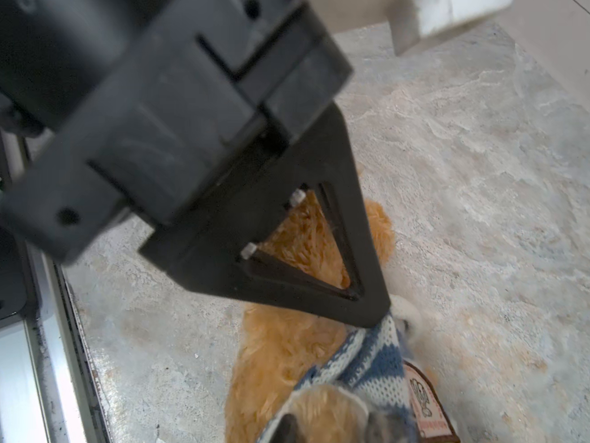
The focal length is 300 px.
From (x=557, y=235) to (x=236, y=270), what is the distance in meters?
0.394

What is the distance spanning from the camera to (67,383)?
20.9 centimetres

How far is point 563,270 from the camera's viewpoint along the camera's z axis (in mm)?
298

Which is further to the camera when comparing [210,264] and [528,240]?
[528,240]

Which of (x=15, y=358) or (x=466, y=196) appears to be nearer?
(x=15, y=358)

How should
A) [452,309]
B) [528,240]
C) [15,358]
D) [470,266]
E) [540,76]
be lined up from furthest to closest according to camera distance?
[540,76] → [528,240] → [470,266] → [452,309] → [15,358]

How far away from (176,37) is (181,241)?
4.6 centimetres

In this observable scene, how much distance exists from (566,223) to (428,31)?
1.219ft

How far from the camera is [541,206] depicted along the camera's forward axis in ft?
1.120

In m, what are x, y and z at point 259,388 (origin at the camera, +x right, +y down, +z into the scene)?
(-0.014, 0.063, 0.118)

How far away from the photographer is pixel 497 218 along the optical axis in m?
0.323

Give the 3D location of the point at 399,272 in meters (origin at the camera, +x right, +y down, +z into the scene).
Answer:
(0.099, 0.047, 0.275)

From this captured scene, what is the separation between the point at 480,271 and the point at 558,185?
19.4cm

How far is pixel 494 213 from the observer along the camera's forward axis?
327mm

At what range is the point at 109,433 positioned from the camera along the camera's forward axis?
197 millimetres

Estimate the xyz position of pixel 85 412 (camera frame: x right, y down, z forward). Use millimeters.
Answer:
(-136, 117, 201)

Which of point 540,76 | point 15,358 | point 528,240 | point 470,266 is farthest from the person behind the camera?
point 540,76

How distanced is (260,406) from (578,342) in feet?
1.067

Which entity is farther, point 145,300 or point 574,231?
point 574,231

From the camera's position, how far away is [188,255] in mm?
86

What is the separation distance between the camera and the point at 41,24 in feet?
0.234

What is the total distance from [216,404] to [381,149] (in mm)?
291

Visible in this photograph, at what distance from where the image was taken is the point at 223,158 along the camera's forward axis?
0.064m
